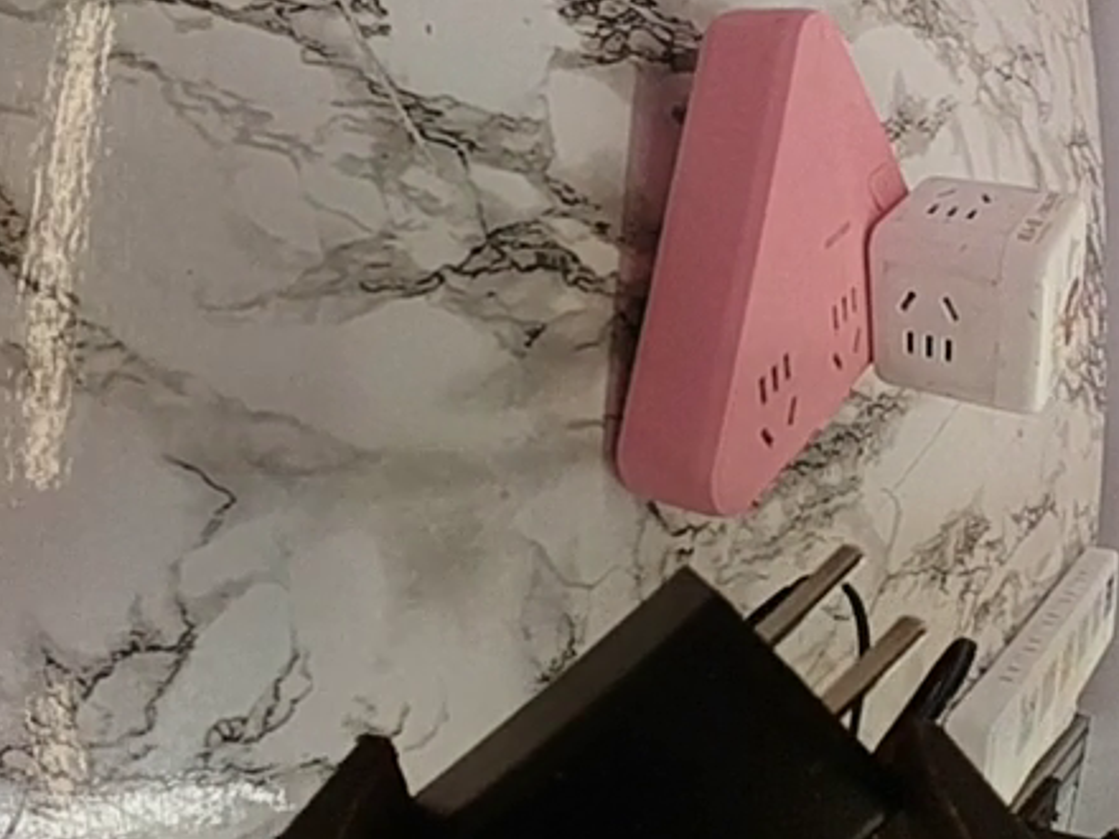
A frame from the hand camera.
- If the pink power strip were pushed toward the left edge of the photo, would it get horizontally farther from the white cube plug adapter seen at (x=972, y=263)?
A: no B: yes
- B
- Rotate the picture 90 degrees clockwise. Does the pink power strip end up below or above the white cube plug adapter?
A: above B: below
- A
